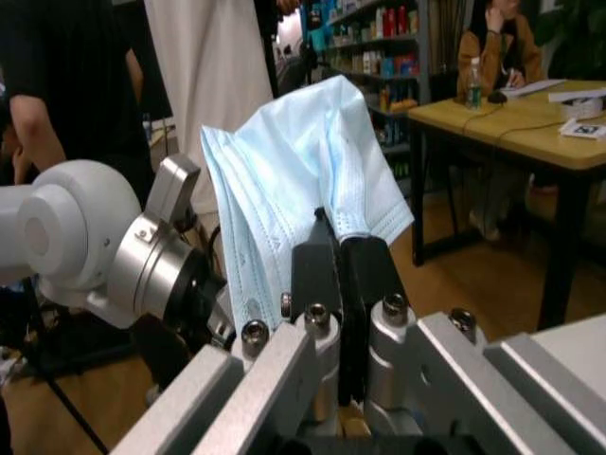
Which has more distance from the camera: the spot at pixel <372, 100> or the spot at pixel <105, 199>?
the spot at pixel <372, 100>

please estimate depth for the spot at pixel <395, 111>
~2.53 metres

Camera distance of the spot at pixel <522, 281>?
~1.66 metres

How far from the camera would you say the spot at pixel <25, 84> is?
~0.85 metres

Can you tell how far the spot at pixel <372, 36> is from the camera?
~2.71 metres

